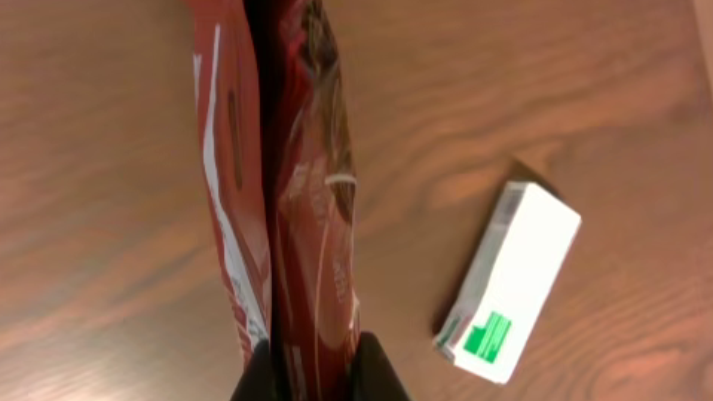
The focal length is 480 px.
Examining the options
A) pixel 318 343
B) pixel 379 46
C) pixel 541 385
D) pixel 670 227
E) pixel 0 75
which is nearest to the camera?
pixel 318 343

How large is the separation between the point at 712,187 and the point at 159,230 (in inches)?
16.93

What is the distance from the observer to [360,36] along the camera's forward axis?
303 mm

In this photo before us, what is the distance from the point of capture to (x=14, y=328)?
0.237 m

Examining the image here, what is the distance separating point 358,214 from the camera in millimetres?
307

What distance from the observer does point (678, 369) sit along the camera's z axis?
1.355ft

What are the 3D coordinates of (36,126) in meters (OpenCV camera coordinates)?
(-0.169, -0.039, 0.238)

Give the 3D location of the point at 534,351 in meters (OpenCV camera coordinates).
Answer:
(0.127, 0.109, 0.361)

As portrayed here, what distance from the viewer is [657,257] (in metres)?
0.400

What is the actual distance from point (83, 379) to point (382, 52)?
261 millimetres

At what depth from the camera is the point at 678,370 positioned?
1.356 feet

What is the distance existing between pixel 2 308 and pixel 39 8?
159 mm

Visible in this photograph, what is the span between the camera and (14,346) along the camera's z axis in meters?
0.237

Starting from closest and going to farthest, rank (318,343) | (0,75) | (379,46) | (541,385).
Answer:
(318,343) < (0,75) < (379,46) < (541,385)

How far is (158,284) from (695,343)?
42.4 cm

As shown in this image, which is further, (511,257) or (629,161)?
(629,161)

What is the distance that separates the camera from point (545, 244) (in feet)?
1.073

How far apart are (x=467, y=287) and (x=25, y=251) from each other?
26.5cm

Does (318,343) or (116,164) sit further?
(116,164)

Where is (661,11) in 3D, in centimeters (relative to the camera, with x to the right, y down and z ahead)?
(23.4, -14.6, 39.4)

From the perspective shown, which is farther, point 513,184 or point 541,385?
point 541,385

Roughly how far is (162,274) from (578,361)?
1.008 ft

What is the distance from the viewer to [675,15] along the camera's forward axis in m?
0.399
